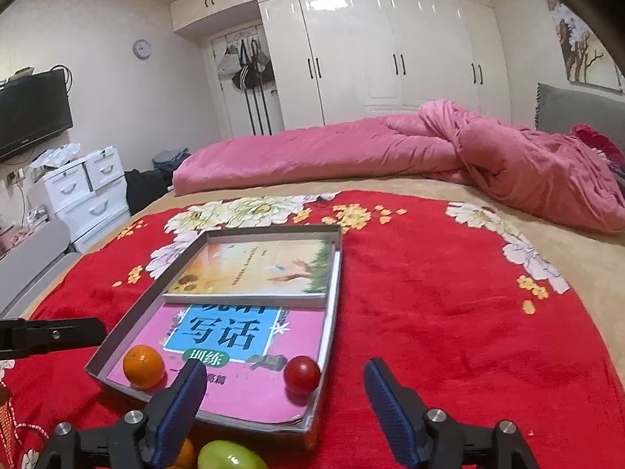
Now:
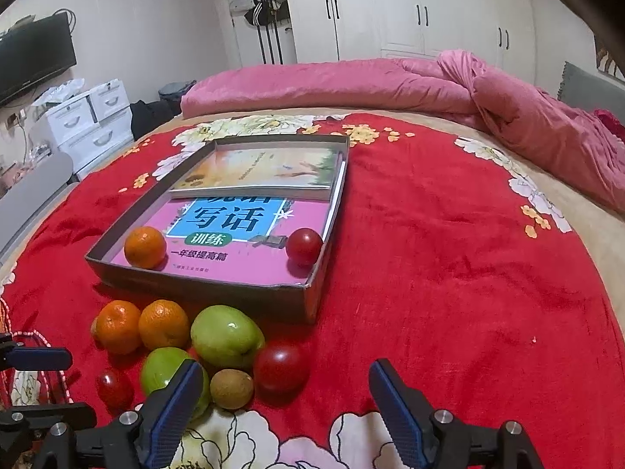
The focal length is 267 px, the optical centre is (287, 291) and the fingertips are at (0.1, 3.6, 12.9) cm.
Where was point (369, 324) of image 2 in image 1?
[368, 449]
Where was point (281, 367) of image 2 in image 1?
out of view
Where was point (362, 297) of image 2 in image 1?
[362, 421]
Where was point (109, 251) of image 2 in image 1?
[107, 362]
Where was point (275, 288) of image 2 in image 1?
[275, 433]
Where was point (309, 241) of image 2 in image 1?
[307, 370]
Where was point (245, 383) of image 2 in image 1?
out of view
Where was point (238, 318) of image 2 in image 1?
[242, 455]
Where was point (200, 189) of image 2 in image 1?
[194, 296]
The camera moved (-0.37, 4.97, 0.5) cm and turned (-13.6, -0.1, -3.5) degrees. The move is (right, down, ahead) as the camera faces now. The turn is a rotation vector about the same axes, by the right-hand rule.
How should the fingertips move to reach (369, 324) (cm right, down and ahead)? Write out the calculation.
Same point in image 1: (368, 449)
Lens distortion: too large to triangulate
Depth ≈ 16.6 cm
Right of the camera ≈ 5.3 cm
Down from the camera ≈ 2.1 cm
Offset = (right, down, depth) - fingertips = (5.3, 2.1, 16.6) - (0.1, 3.6, 12.9) = (5.2, -1.5, 3.7) cm
Between the fingers? no
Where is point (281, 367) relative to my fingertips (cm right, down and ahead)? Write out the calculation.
Same point in image 1: out of view, so can't triangulate
Depth ≈ 14.3 cm
Right of the camera = (x - centre x) · depth / focal length = (281 - 287) · 14.3 / 267 = -0.3 cm
Down from the camera = (y - centre y) · depth / focal length = (367 - 291) · 14.3 / 267 = 4.1 cm
Offset = (right, down, depth) - fingertips = (-0.3, 4.1, 14.3) - (0.1, 3.6, 12.9) = (-0.4, 0.5, 1.4) cm
Between the fingers? maybe
